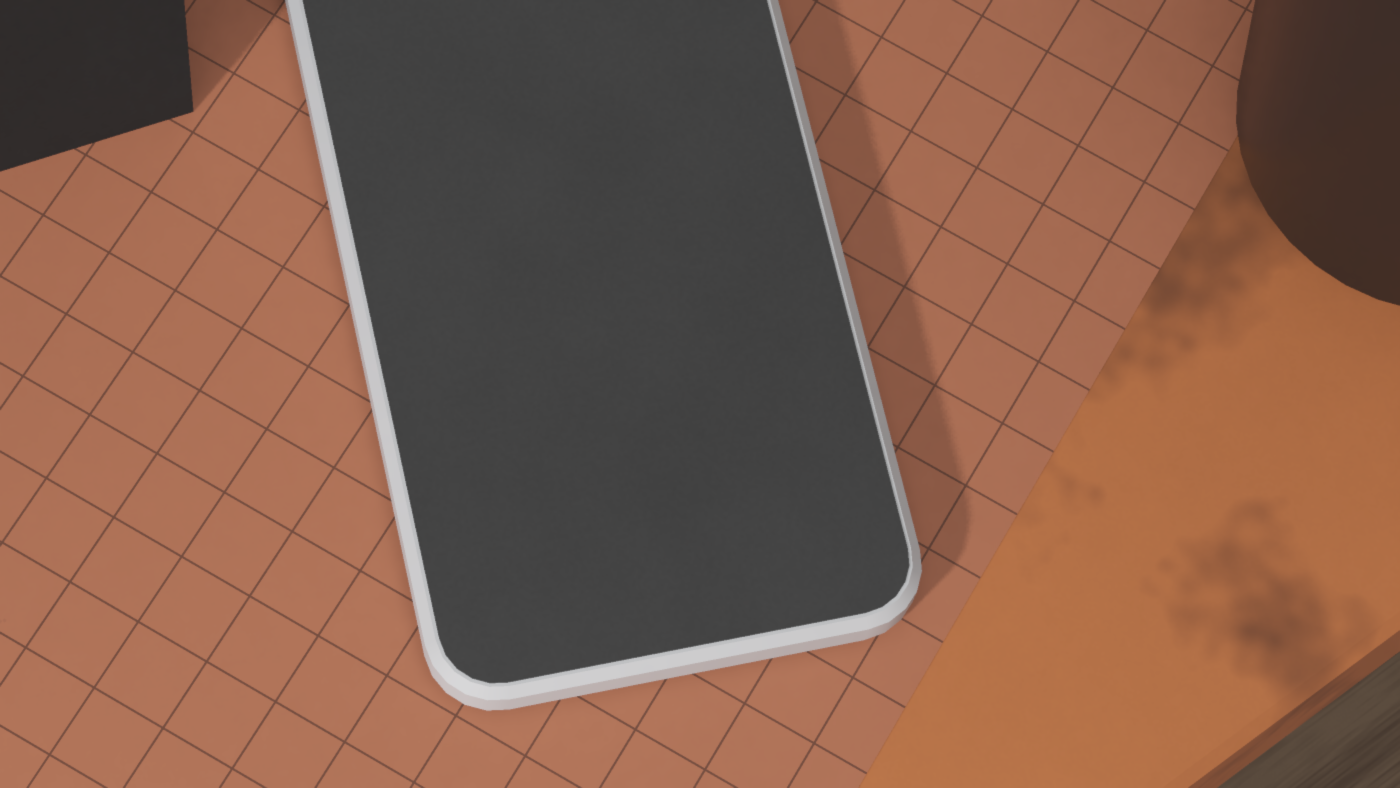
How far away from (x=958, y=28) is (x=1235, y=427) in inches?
2.97

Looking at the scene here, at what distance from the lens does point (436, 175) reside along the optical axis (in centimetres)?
60.0

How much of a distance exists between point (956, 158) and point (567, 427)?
76mm

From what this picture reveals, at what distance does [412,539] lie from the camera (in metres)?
0.580

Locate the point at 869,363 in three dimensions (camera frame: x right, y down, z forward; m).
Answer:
(0.025, -0.004, 0.597)

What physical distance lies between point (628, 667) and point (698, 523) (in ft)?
0.078

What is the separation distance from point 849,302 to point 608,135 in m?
0.044

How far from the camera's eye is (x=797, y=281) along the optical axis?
1.965 feet

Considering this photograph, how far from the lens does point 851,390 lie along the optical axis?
59.3 centimetres

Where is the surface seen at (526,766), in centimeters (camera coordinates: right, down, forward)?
(-2.5, 5.3, 57.8)

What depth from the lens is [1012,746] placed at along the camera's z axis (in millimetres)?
585

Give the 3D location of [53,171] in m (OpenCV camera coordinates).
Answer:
(-0.096, -0.033, 0.605)

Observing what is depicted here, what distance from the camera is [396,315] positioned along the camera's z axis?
59.2 centimetres

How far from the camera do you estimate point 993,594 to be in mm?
593

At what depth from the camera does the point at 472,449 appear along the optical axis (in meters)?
0.585

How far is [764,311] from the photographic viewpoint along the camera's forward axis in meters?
0.597

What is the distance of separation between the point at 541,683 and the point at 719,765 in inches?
1.12

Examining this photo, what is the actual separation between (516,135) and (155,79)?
0.175 feet
